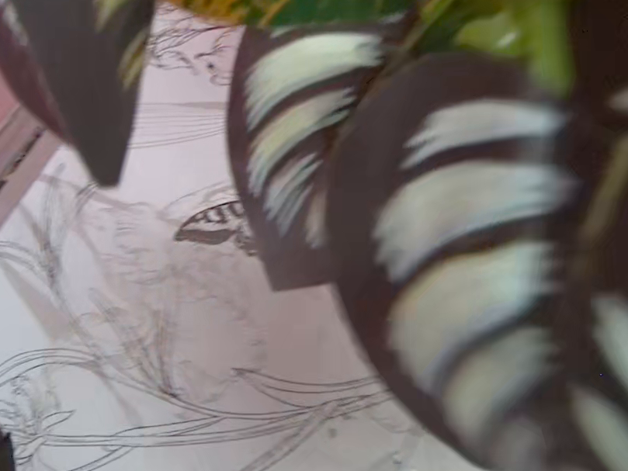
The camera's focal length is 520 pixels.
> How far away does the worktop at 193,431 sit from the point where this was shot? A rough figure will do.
10 inches from the camera.
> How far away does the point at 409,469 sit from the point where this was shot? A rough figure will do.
9 inches from the camera.
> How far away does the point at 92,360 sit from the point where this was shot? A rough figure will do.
10 inches from the camera.
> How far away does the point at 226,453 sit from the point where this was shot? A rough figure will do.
9 inches from the camera.
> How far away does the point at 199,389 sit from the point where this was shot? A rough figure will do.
10 inches from the camera.
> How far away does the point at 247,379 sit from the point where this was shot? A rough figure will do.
10 inches from the camera.
